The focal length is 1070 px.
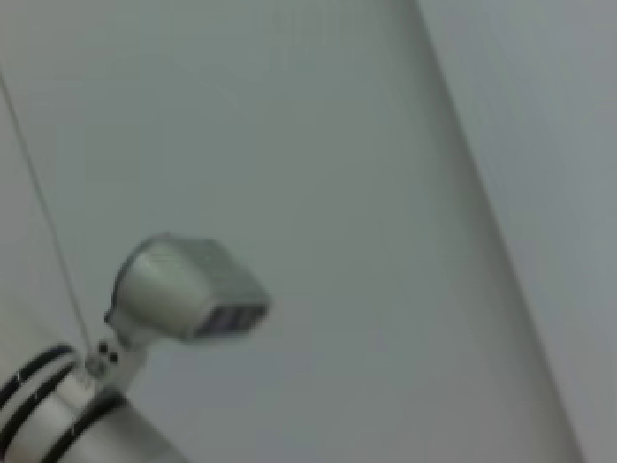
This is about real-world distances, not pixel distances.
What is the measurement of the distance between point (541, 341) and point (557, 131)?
0.616ft

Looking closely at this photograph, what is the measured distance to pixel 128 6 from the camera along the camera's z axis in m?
0.828

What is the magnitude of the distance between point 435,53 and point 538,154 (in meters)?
0.149

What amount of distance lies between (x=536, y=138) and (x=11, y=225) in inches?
15.40

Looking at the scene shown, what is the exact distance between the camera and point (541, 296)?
84.4cm

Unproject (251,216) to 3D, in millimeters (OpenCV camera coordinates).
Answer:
(-45, -12, 844)

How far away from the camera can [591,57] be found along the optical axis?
715mm

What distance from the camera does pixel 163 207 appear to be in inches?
32.33

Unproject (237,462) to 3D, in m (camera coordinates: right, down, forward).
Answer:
(-0.054, 0.177, 0.822)

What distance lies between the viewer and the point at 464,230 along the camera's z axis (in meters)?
0.903

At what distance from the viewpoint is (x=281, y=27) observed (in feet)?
2.852

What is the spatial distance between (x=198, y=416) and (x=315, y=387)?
96 mm

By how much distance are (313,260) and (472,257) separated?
0.462ft

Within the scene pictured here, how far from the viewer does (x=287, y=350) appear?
84.3cm

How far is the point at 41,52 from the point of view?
80.2cm

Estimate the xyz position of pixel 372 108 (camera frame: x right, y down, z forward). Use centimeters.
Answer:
(5.3, -10.2, 88.8)

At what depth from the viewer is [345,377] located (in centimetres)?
85.7

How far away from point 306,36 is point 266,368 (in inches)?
10.72
